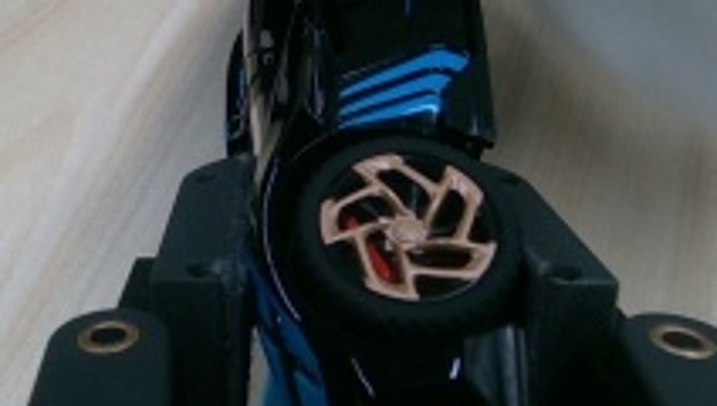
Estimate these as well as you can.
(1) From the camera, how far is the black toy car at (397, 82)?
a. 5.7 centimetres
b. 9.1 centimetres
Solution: b. 9.1 centimetres
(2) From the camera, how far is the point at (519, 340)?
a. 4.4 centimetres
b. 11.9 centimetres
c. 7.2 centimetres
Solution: c. 7.2 centimetres
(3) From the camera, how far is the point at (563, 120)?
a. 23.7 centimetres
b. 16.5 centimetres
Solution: b. 16.5 centimetres
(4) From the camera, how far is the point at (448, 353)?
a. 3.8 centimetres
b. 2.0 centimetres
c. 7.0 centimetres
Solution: c. 7.0 centimetres
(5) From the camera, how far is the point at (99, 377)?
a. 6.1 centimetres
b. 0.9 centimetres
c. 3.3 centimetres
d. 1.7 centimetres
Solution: a. 6.1 centimetres
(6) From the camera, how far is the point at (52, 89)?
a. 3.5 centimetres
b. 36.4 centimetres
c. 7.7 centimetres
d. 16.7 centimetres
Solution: d. 16.7 centimetres
